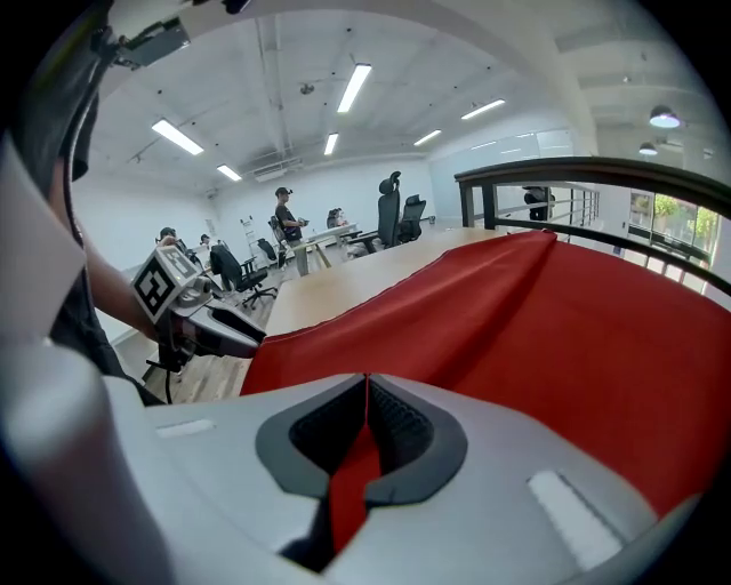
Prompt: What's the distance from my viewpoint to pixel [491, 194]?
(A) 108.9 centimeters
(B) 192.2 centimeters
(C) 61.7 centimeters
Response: C

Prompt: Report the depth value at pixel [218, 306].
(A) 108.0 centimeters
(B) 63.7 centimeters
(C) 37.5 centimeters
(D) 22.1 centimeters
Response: D

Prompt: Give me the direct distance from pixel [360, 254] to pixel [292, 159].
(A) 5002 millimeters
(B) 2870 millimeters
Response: A

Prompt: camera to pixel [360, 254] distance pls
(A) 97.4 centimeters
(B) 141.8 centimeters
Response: B

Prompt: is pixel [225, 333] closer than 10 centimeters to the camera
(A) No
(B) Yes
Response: A

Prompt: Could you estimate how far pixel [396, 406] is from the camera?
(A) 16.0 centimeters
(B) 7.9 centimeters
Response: B

